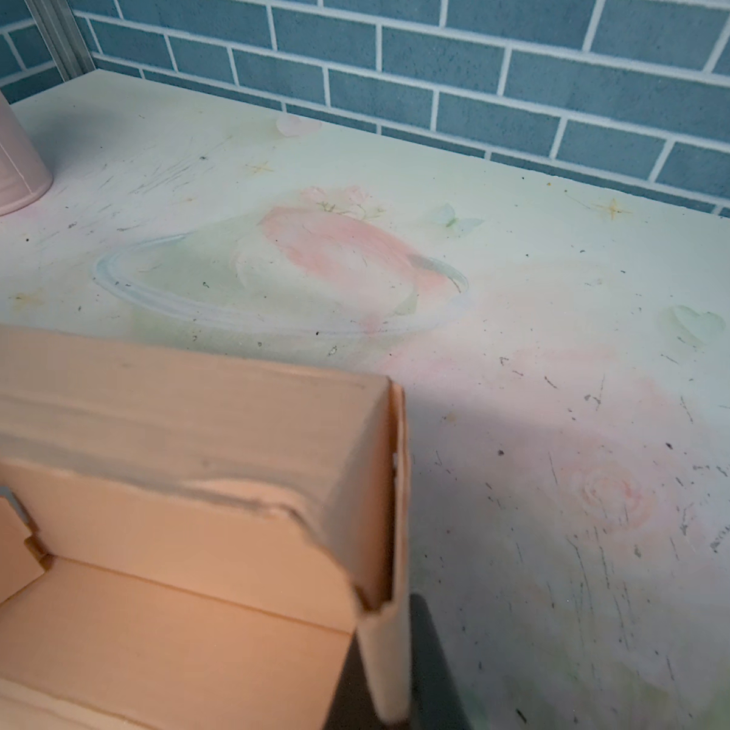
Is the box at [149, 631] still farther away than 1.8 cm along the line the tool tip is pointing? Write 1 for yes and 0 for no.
1

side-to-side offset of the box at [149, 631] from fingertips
3.9 in to the left, roughly.

